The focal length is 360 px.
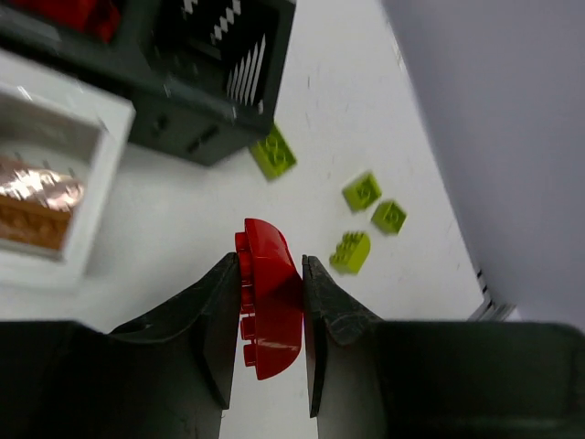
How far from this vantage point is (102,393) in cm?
4.2

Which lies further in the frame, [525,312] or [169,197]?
[525,312]

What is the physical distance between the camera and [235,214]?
365mm

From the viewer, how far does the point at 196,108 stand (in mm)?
218

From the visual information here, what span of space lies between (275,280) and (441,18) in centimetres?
50.8

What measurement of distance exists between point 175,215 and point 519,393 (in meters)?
0.330

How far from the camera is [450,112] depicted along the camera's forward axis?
53.3cm

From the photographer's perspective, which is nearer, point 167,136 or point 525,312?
point 167,136

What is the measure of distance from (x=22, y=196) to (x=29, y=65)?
0.101 meters

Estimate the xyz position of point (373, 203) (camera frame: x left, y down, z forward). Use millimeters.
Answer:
(-113, -25, 461)

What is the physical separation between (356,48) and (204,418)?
18.79 inches

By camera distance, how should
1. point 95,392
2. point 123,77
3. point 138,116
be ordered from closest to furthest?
point 95,392 < point 123,77 < point 138,116

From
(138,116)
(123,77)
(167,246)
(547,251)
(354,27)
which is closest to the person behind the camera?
(123,77)

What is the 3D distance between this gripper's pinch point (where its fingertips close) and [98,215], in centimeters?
10.3

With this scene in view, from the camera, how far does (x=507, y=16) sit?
42.8 cm

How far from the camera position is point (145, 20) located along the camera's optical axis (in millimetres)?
204

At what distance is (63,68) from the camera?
0.620 feet

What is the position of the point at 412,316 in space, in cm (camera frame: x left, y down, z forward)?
(-17.4, 12.9, 48.9)

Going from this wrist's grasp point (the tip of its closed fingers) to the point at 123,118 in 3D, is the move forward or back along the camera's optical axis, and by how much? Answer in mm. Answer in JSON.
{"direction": "forward", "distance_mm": 47}

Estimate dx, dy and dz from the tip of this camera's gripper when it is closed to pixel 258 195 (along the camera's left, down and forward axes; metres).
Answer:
(0.024, -0.046, 0.230)

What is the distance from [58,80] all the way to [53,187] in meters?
0.100

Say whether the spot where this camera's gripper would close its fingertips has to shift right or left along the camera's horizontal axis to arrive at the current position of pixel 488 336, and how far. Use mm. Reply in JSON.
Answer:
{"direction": "right", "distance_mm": 24}

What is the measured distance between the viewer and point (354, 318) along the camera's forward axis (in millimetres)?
81

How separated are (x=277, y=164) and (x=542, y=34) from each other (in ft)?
1.136

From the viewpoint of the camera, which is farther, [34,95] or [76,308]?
[76,308]

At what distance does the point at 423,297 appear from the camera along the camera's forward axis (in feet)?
1.646

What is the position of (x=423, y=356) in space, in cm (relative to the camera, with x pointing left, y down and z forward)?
(-1.2, 1.2, 3.1)
